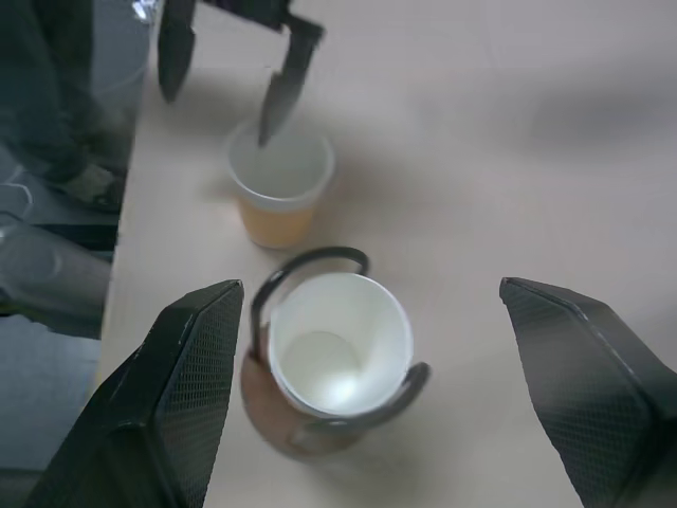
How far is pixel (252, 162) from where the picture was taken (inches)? 11.7 in
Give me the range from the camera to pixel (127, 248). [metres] 0.324 m
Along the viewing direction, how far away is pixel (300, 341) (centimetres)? 31.0 cm
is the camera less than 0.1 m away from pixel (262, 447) No
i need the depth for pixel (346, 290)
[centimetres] 24.9 cm
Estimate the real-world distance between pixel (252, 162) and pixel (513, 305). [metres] 0.236 m
